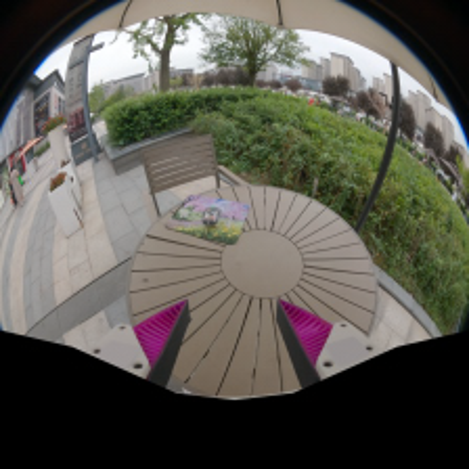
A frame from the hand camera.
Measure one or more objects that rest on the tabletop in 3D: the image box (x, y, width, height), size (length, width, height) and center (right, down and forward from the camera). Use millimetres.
colorful floral placemat: [165, 195, 84, 50]; [263, 212, 29]; [-92, -78, 668] mm

